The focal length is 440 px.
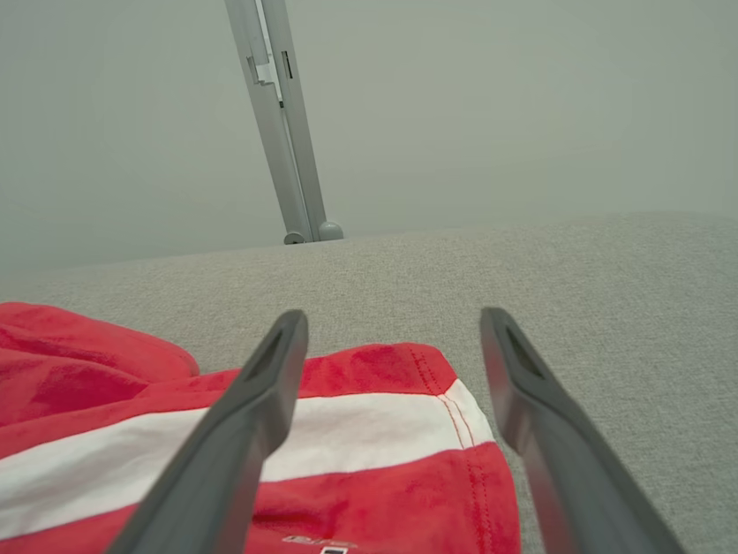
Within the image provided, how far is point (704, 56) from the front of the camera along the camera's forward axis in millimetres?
580

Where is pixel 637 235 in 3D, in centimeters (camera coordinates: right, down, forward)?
(23.2, -3.6, 37.0)

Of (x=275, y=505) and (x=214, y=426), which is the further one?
(x=275, y=505)

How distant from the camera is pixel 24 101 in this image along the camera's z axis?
63.0 centimetres

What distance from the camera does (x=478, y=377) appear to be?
0.243 metres

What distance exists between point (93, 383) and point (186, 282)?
0.198 metres

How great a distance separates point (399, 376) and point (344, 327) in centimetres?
7.2

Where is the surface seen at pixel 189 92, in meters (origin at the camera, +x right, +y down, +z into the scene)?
(-0.254, -0.261, 0.621)

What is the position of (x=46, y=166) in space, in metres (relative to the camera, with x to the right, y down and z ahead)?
(-0.505, -0.173, 0.683)

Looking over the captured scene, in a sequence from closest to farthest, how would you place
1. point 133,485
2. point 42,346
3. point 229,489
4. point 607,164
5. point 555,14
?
point 229,489, point 133,485, point 42,346, point 555,14, point 607,164

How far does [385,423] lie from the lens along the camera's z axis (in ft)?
0.667

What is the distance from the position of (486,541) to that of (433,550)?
0.023 m

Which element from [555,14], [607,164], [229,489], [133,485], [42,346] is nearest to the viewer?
[229,489]

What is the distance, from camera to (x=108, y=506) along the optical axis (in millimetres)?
157

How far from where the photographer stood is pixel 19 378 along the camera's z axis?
0.584ft

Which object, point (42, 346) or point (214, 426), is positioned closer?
point (214, 426)

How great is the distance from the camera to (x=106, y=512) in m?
0.155

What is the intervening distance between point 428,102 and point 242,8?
275 millimetres

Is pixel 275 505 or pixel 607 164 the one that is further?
pixel 607 164

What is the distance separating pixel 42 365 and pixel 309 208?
1.848 feet

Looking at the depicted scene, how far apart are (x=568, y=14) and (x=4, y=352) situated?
67.6cm

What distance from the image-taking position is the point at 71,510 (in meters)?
0.153

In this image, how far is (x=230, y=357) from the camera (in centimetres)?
28.0
